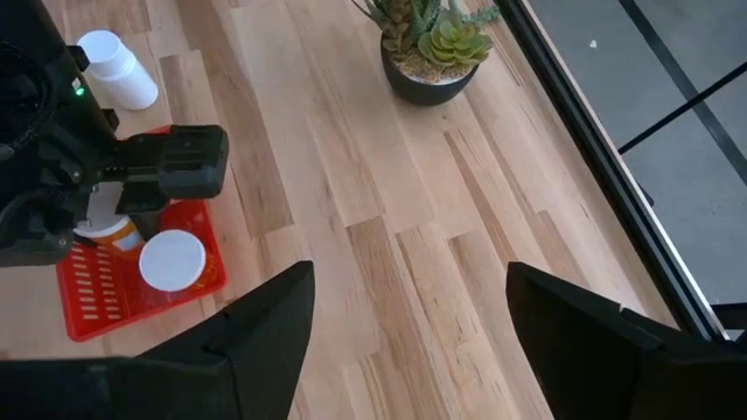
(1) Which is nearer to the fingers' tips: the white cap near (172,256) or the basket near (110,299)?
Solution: closer: the white cap
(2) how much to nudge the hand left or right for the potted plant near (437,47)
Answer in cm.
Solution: 4.3 cm to the right, approximately.
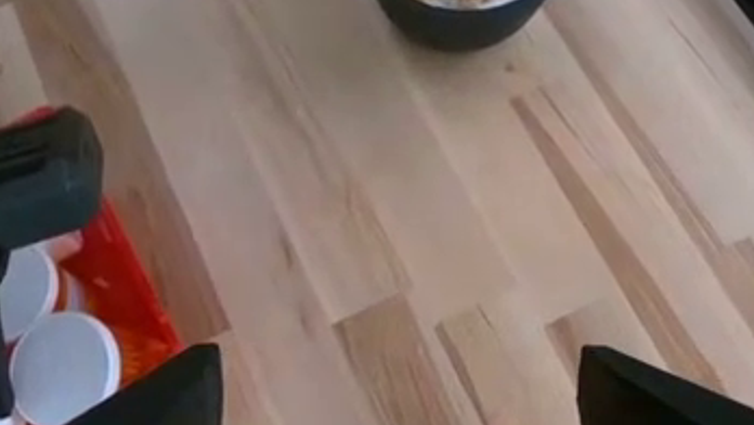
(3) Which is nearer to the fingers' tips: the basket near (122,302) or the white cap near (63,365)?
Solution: closer: the white cap
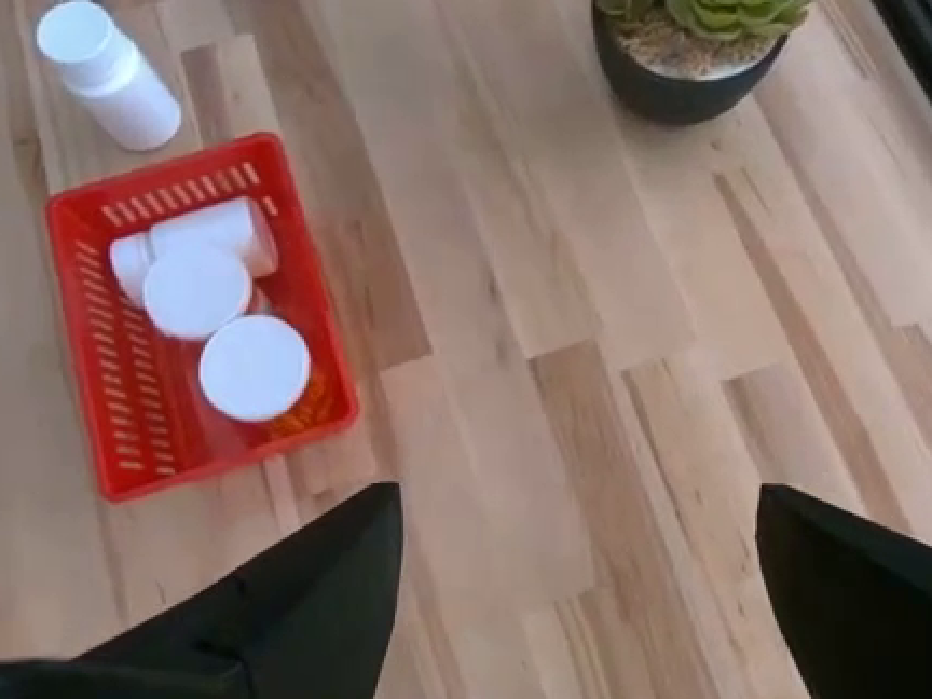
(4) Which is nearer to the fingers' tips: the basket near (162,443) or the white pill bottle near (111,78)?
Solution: closer: the basket
